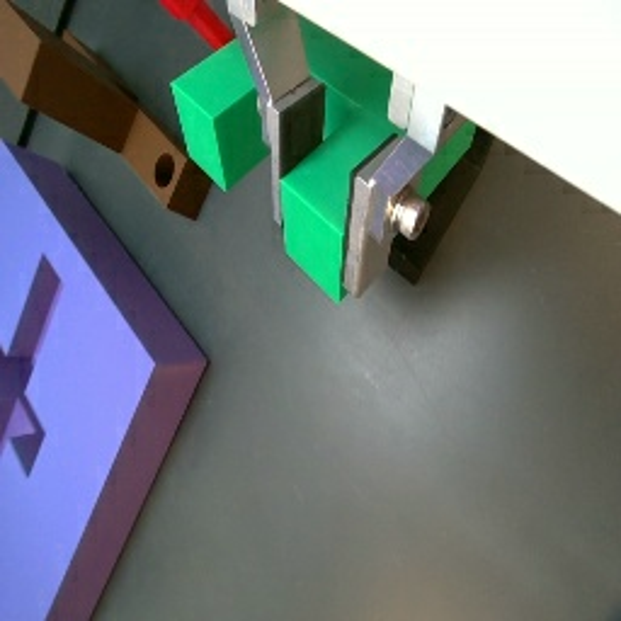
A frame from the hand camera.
The actual distance between the spot at pixel (505, 163) and the spot at pixel (517, 403) is close to 95 mm.
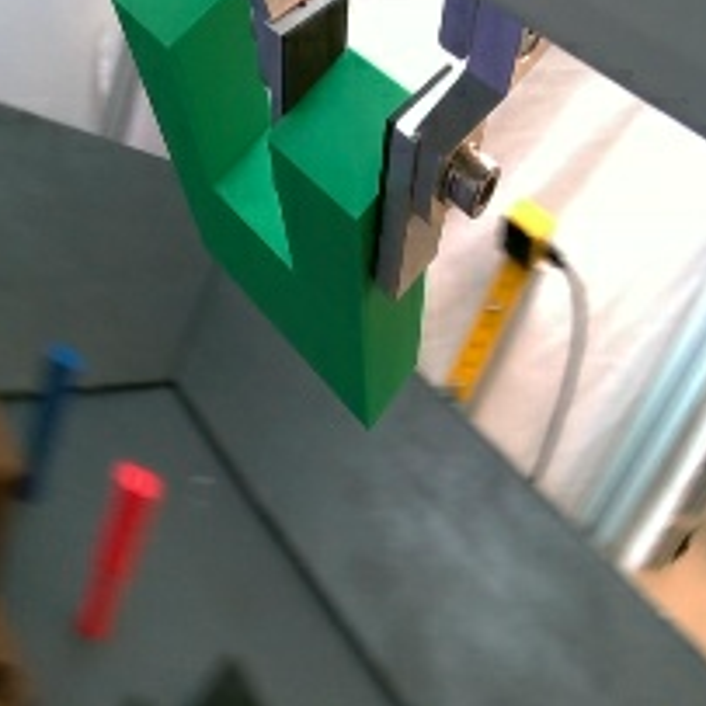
The actual distance between the spot at pixel (481, 373) and the spot at pixel (245, 359) is close to 273 mm.
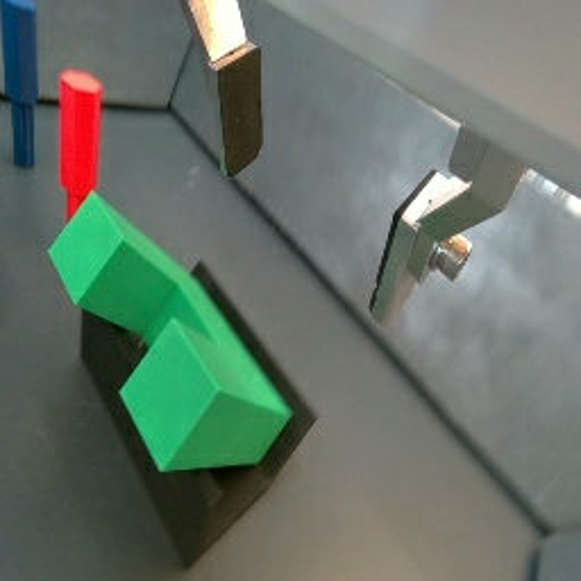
The actual distance between the spot at pixel (21, 225) and the spot at pixel (420, 212) is close to 291 mm.
